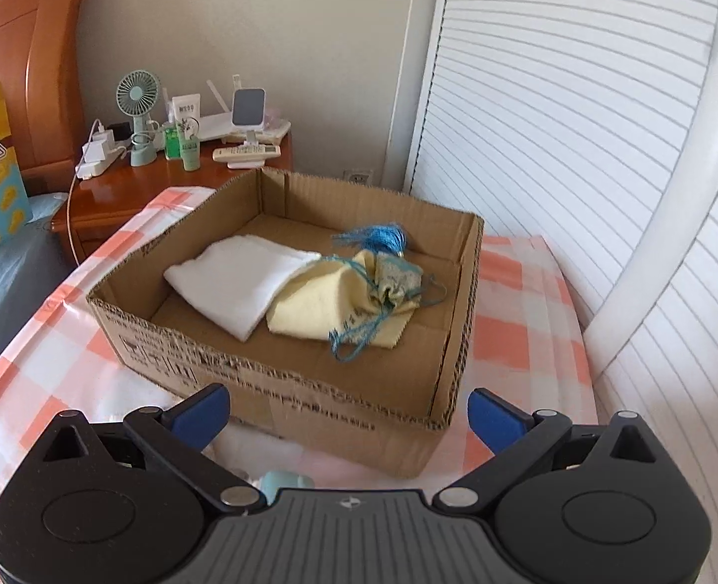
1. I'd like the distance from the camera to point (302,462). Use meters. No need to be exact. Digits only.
0.23
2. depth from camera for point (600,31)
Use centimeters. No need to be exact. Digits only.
30
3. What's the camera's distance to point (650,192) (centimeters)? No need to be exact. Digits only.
29
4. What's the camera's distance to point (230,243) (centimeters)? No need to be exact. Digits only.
35
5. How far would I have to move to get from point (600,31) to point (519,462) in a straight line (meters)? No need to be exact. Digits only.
0.50
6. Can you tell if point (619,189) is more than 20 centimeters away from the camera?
yep
